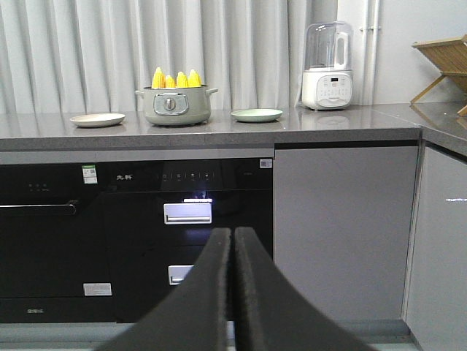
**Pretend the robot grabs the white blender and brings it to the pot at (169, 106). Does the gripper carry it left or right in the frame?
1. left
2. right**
1. left

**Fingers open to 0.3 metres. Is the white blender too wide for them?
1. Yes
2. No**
2. No

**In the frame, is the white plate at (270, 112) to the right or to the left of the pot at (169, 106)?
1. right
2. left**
1. right

